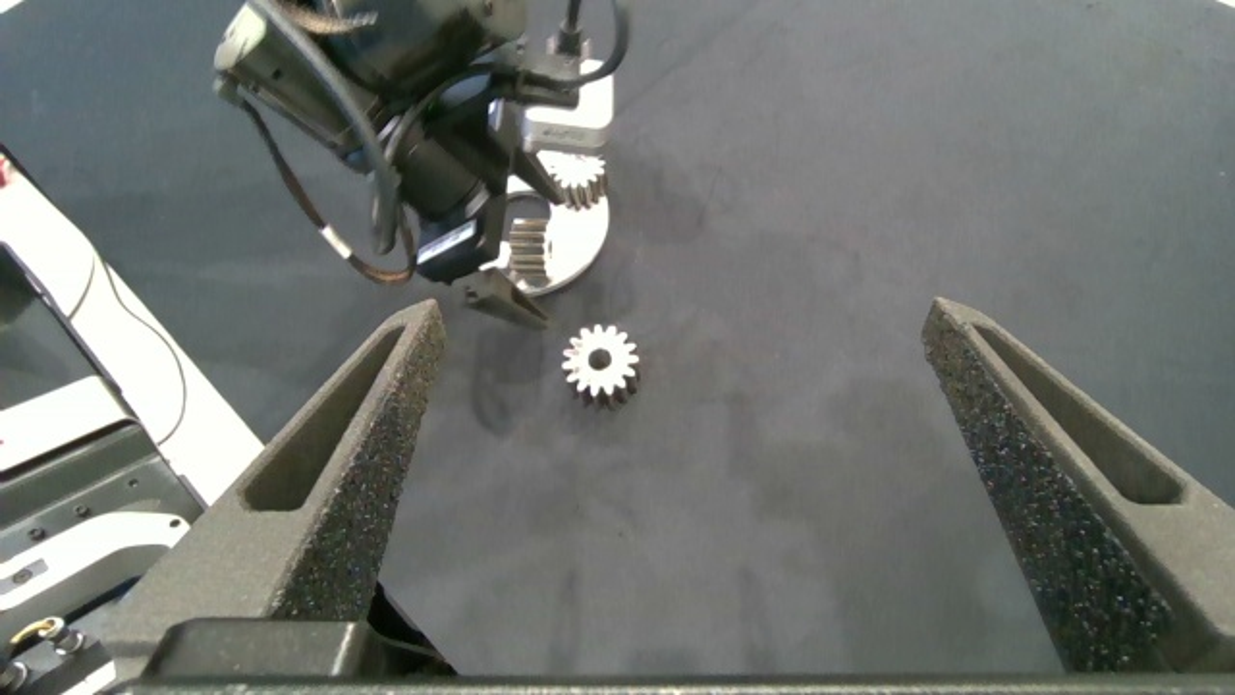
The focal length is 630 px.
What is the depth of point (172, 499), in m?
0.473
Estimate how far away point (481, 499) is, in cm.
41.2
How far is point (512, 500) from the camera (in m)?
0.410
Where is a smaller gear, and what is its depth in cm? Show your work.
Position in the image: (603, 360)
Endpoints: (601, 327), (601, 404)
Size in pixels = 404 - 327 = 77 px
True size ~ 5.3 cm
Depth = focal length * true size / size in pixels = 630 * 5.3 / 77 = 43.4 cm
